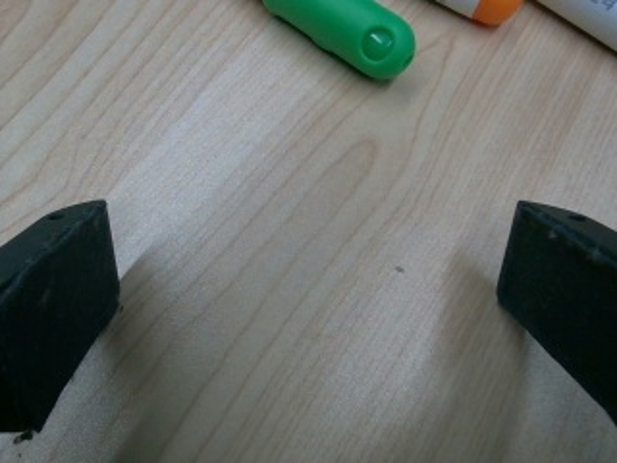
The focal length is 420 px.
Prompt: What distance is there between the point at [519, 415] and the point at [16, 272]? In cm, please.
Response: The distance is about 9.7cm.

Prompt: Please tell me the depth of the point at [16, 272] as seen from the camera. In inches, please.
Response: I'd say 2.2in.

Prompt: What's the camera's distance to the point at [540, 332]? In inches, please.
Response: Maybe 3.1in.

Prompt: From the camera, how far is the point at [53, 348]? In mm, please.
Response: Its depth is about 62mm.

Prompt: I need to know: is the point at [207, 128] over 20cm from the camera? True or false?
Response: False.

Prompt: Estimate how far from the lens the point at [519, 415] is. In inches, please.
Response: Approximately 3.5in.

